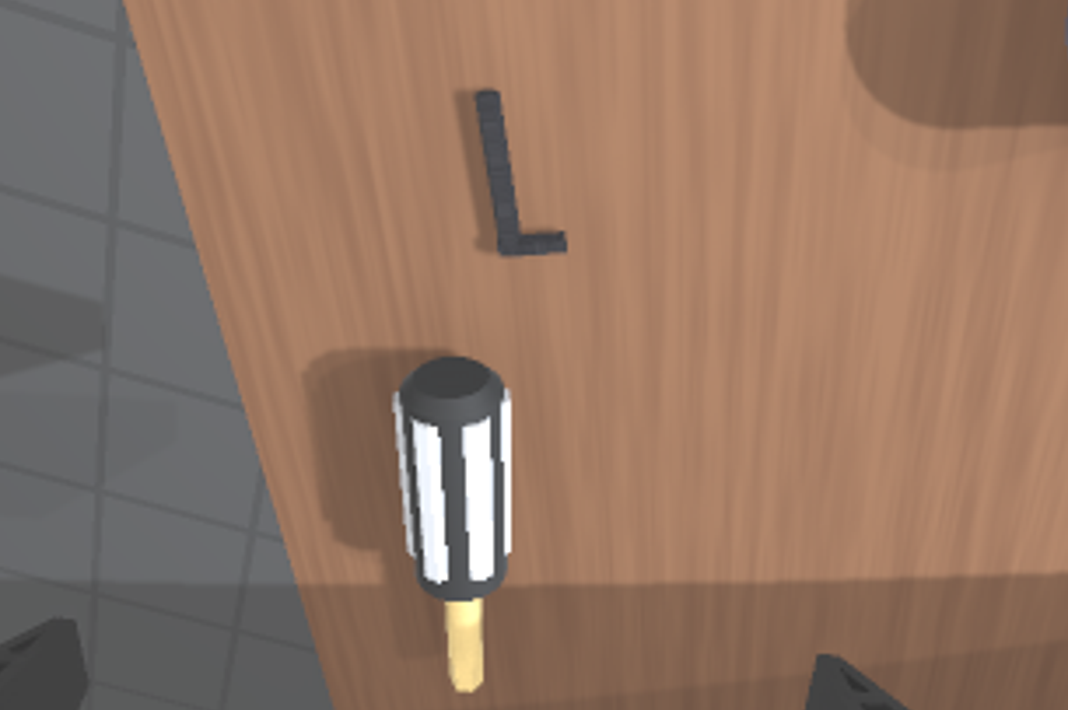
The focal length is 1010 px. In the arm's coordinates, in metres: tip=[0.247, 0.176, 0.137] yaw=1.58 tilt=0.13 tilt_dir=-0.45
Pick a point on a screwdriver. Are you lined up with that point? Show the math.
Screwdriver: pixel (456, 494)
Where the gripper would land: (528, 275)
Gap right in the image ≈ -0.012 m
Gap up in the image ≈ -0.041 m
Image right, in the arm's axes = (cos(yaw), sin(yaw)) = (cos(1.58), sin(1.58)) = (-0.009, 1.000)
Image up, in the arm's axes = (-sin(yaw), cos(yaw)) = (-1.000, -0.009)
Move = gap right × image right + gap up × image up = -0.012 × (-0.009, 1.000) + (-0.041) × (-1.000, -0.009) = (0.041, -0.012) m
Goal = tip + move = (0.247, 0.176) + (0.041, -0.012) = (0.288, 0.164) m
Length of the move = √(0.041² + (-0.012)²) = 0.043 m
Lined up (within 0.02 m)? 0.043 ≥ 0.02, so no
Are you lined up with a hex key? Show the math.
Hex key: pixel (505, 187)
Where the gripper would land: (528, 275)
Gap right in the image ≈ -0.005 m
Gap up in the image ≈ 0.021 m
Image right, in the arm's axes = (cos(yaw), sin(yaw)) = (cos(1.58), sin(1.58)) = (-0.009, 1.000)
Image up, in the arm's axes = (-sin(yaw), cos(yaw)) = (-1.000, -0.009)
Move = gap right × image right + gap up × image up = -0.005 × (-0.009, 1.000) + 0.021 × (-1.000, -0.009) = (-0.021, -0.005) m
Goal = tip + move = (0.247, 0.176) + (-0.021, -0.005) = (0.226, 0.171) m
Length of the move = √((-0.021)² + (-0.005)²) = 0.022 m
Lined up (within 0.02 m)? 0.022 ≥ 0.02, so no
